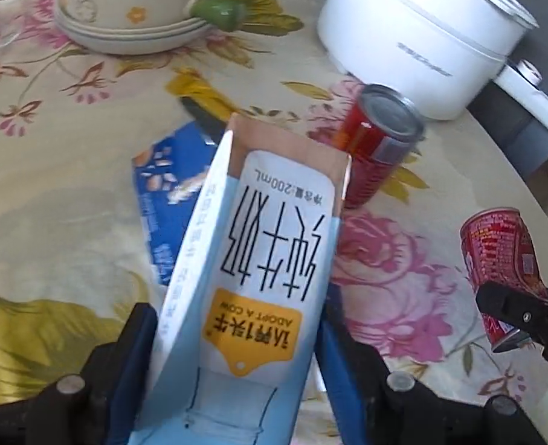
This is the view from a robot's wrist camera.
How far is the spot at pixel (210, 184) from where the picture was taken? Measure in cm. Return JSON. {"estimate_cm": 12}
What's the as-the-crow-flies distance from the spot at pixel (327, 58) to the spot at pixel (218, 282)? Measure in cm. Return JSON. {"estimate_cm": 36}
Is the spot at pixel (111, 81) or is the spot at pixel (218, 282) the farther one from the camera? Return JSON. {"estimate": "spot at pixel (111, 81)"}
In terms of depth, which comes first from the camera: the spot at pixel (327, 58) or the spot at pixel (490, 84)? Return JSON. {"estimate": "spot at pixel (327, 58)"}
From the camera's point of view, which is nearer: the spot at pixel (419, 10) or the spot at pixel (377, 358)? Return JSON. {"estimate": "spot at pixel (377, 358)"}
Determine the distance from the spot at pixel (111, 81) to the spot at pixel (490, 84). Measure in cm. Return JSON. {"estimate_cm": 58}
